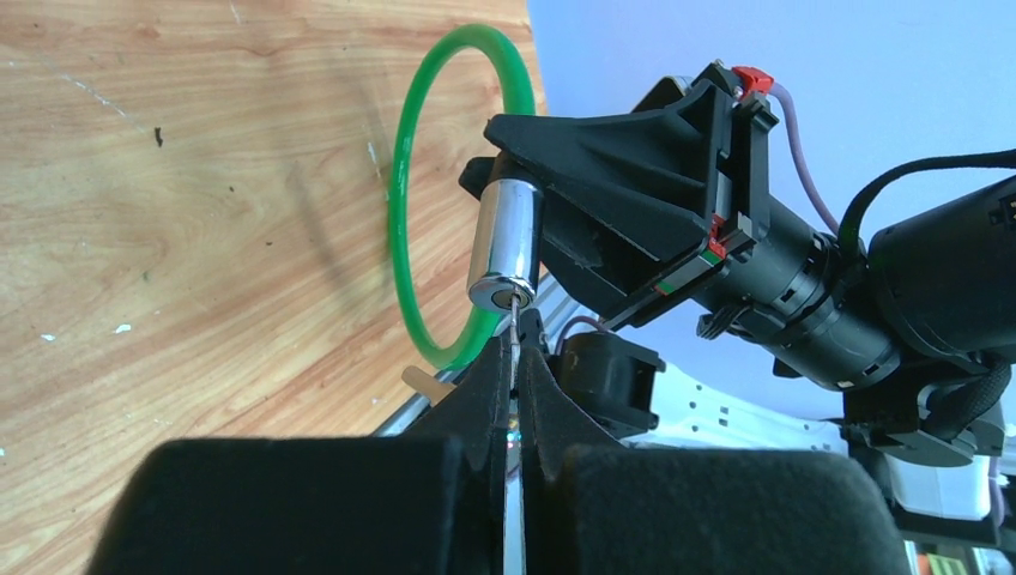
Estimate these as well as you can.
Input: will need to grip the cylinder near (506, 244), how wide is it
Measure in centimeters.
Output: 1.9 centimeters or so.
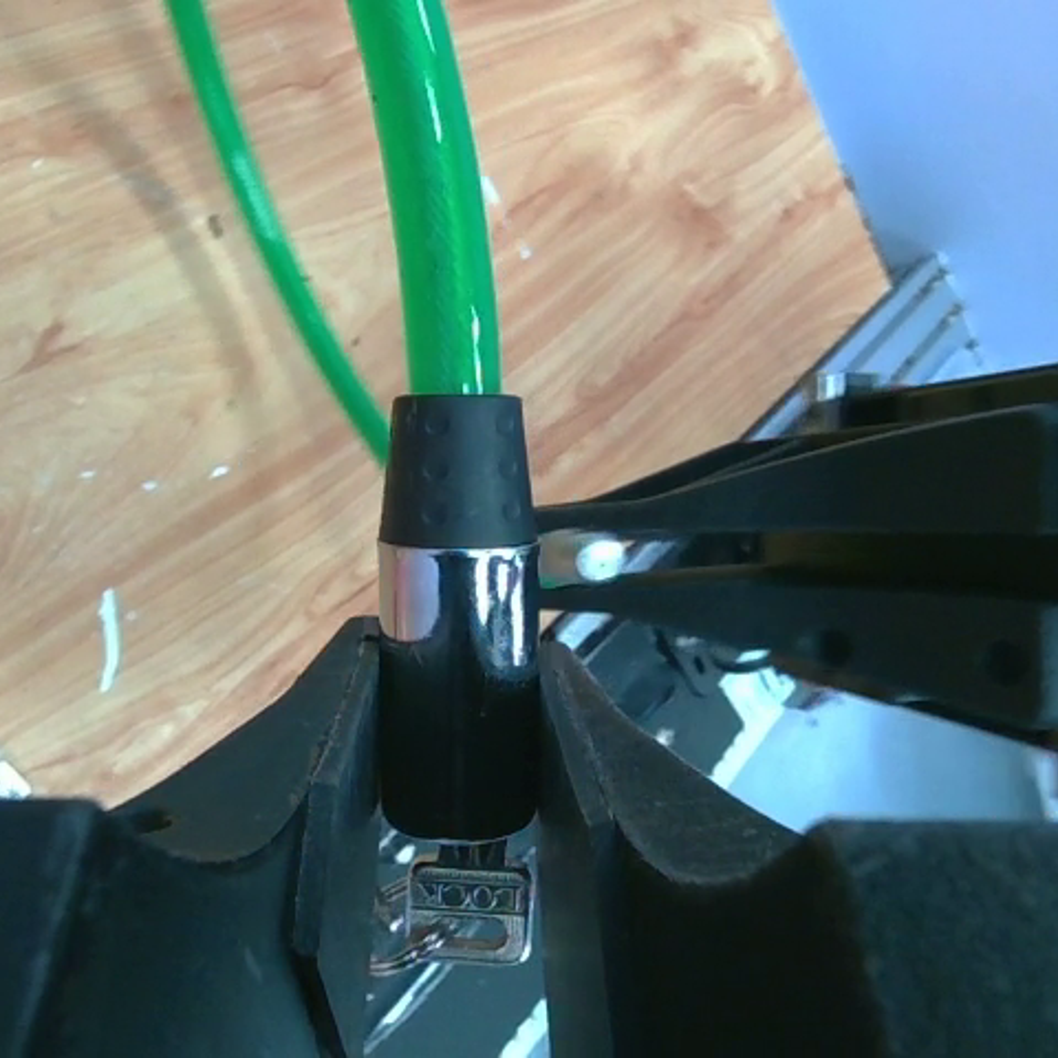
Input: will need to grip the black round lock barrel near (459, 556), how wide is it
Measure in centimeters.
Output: 2.0 centimeters or so.
